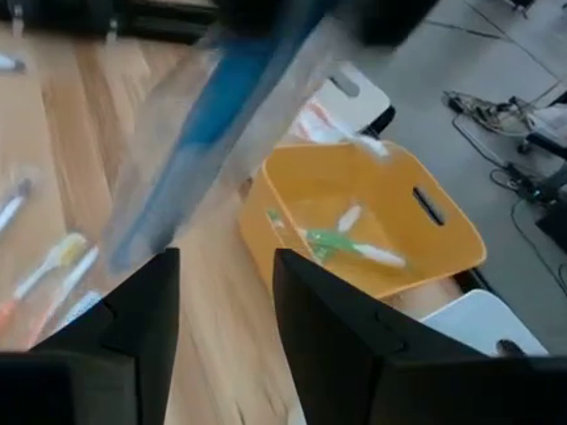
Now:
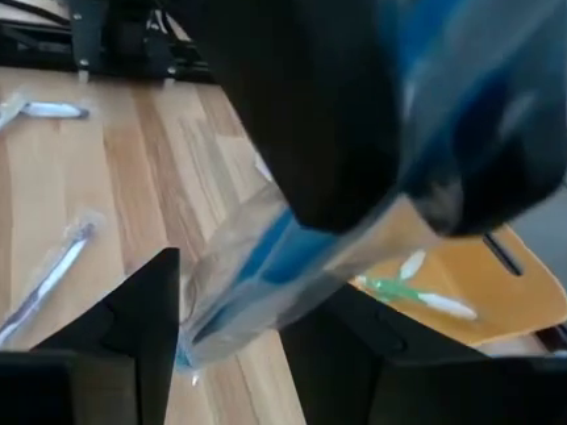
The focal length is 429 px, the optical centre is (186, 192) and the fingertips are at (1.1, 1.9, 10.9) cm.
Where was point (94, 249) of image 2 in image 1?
[32, 205]
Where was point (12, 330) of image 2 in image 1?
out of view
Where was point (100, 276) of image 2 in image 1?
[41, 233]
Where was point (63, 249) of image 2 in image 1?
out of view
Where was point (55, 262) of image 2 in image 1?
out of view
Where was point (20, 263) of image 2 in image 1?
out of view
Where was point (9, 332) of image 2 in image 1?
out of view
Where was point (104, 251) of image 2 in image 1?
[44, 208]
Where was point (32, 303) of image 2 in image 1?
out of view
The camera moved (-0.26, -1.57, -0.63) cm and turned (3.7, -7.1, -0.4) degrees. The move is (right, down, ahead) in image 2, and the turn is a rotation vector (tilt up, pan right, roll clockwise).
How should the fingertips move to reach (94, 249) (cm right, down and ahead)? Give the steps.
In image 1: (32, 205)
Lens distortion: small
Without the rotation = (32, 205) rotated by (-3.7, 7.1, 0.4) degrees = (89, 231)
Disparity in y = 231 − 249 = -18 px
Pixels from centre = 231 − 192 = 39 px
Depth = (focal length × move down − pixels from centre × move ahead) / disparity = (429 × (-1.57) − 39 × (-0.63)) / (-18) = (-673.53 − (-24.57)) / (-18) = -648.96 / (-18) = 36.1 cm
Right of the camera = (x − centre x) × depth / focal length = (94 − 186) × 36.1 / 429 = -7.7 cm
Down from the camera = (y − centre y) × depth / focal length = (249 − 192) × 36.1 / 429 = 4.8 cm
Offset = (right, down, depth) − fingertips = (-7.7, 4.8, 36.1) − (1.1, 1.9, 10.9) = (-8.8, 2.9, 25.2) cm
Between the fingers? no
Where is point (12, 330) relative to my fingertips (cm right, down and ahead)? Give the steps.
In image 1: out of view, so can't triangulate
Estimated depth ≈ 28.7 cm
Right of the camera ≈ -11.8 cm
Down from the camera ≈ 9.3 cm
Offset = (right, down, depth) − fingertips = (-11.8, 9.3, 28.7) − (1.1, 1.9, 10.9) = (-12.9, 7.4, 17.8) cm
Between the fingers? no
